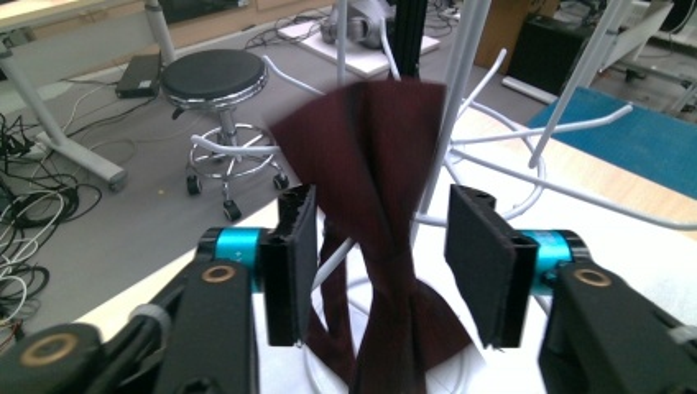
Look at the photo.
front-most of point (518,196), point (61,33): point (518,196)
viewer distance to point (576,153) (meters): 0.5
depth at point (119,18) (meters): 1.4
